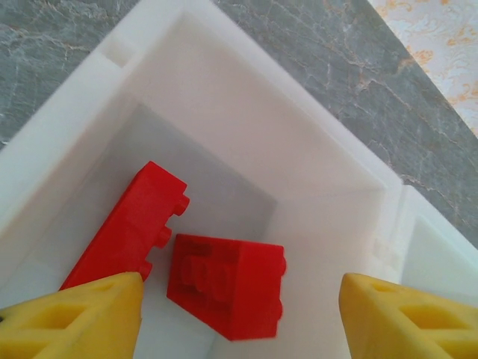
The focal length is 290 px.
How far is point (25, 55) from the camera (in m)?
0.13
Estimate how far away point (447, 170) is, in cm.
29.8
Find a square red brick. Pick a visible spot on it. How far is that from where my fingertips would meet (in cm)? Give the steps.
Where the fingertips would meet: pixel (243, 287), depth ≈ 9.3 cm
Square red brick: pixel (228, 284), depth ≈ 9.9 cm
Ahead = object depth − fingertip depth = 9.9 − 9.3 = 0.6 cm
Right of the fingertips ≈ -0.5 cm
Down from the fingertips ≈ 0.1 cm
Distance = √(ahead² + right² + down²) = √(0.6² + (-0.5)² + 0.1²) = 0.8 cm
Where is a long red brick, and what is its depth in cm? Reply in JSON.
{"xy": [128, 225], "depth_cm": 11.2}
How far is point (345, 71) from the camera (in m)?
0.24
